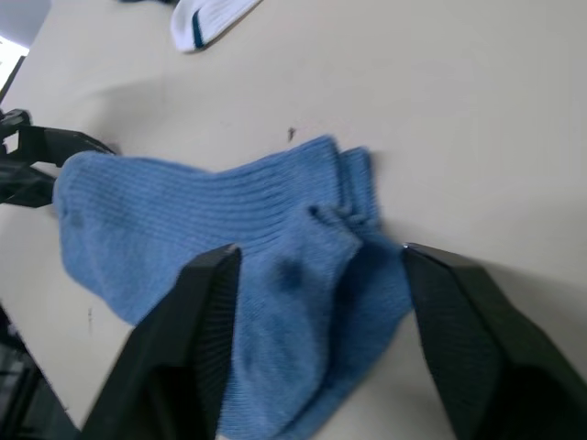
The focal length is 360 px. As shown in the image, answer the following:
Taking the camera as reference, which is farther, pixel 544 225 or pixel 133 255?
pixel 133 255

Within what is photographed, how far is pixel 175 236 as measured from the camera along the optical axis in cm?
17.7

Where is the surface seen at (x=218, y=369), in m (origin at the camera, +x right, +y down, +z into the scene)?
(-0.016, 0.033, 0.077)

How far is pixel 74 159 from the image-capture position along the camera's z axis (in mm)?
202

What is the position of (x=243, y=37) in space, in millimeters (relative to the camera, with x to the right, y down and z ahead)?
(-30, -106, 207)

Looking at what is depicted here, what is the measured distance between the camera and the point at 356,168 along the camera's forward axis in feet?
0.395

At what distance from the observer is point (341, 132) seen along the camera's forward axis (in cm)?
13.6

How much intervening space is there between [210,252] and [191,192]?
0.080m

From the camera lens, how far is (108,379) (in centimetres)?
6.1

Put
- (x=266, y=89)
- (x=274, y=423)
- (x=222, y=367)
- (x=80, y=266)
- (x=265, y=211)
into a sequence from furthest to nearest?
1. (x=80, y=266)
2. (x=266, y=89)
3. (x=265, y=211)
4. (x=274, y=423)
5. (x=222, y=367)

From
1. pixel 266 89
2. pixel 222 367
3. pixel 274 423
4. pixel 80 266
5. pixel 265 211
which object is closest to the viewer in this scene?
pixel 222 367

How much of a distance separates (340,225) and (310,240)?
0.035ft

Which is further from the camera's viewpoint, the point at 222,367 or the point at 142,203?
the point at 142,203

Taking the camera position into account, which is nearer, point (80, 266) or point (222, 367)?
point (222, 367)

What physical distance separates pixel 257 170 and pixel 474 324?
9.5cm

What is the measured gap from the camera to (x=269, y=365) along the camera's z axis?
0.115 meters

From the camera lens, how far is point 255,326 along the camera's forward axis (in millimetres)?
123

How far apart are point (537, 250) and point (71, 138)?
0.271m

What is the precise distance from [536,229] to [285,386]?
0.082 meters

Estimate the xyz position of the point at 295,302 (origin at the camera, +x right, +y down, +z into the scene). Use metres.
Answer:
(0.001, 0.027, 0.117)

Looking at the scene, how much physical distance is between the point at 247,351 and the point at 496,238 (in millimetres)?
85

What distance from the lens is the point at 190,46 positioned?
9.18 inches

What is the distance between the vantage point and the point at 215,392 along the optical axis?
7.3 centimetres
